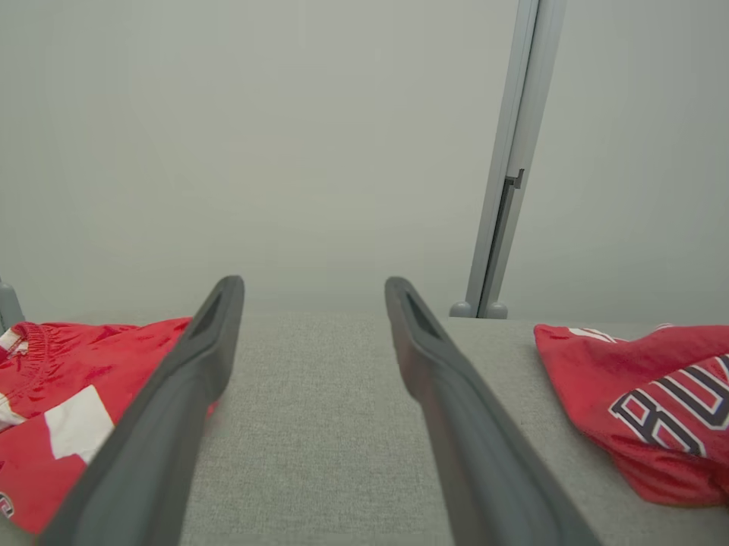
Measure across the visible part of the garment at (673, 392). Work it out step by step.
Real size ≈ 11.5 cm
Opposite edges: (673, 504), (674, 327)
Apparent size = √((674 − 673)² + (504 − 327)²) = 177 px
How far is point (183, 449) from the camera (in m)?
0.07
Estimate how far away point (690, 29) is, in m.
0.54
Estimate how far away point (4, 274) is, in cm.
78.0
